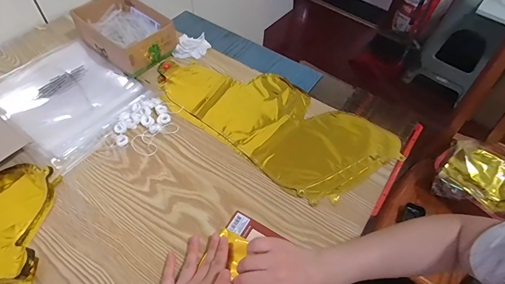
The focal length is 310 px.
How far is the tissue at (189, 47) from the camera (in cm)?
67.3
